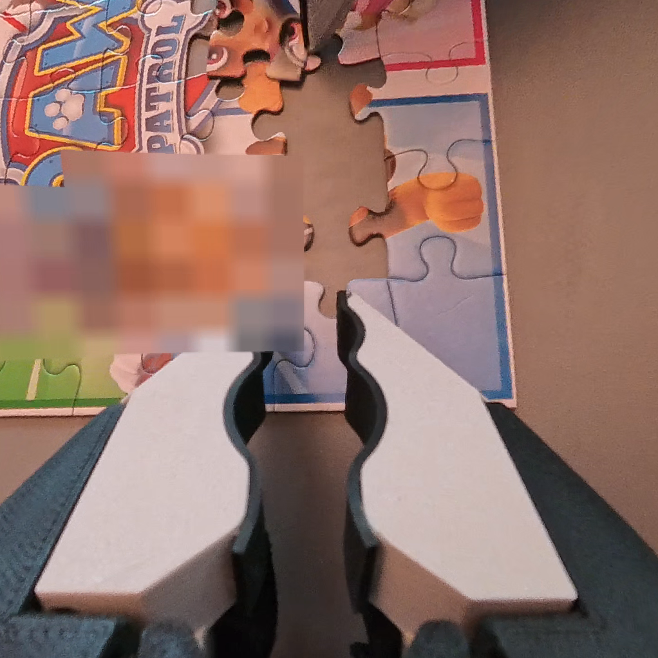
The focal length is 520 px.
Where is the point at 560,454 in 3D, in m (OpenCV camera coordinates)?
(0.060, 0.034, 0.137)

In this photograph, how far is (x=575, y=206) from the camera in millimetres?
154

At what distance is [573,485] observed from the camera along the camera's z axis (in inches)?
3.08

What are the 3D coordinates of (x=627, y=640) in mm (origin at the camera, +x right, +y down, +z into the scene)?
(34, 36, 58)

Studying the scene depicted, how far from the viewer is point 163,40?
19.0cm

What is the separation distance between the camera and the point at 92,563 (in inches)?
2.52

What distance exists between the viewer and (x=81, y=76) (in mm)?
190

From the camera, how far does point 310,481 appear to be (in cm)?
14.3

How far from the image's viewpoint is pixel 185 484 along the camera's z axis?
0.076 metres

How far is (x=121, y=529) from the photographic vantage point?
0.226ft

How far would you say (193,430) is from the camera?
87 mm
